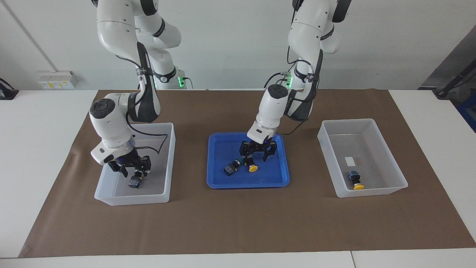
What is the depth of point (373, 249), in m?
0.80
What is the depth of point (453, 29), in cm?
169.5
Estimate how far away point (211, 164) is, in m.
0.95
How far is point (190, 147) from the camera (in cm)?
102.2
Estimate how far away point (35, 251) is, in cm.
76.7
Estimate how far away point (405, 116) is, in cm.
116.6
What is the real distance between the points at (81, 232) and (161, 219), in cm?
27.8
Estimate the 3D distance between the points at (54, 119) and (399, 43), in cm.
233.5
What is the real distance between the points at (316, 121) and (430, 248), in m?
0.64
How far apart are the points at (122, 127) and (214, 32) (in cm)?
120.0
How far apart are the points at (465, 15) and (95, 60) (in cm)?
272.8
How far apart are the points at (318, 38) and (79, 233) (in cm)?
107.0
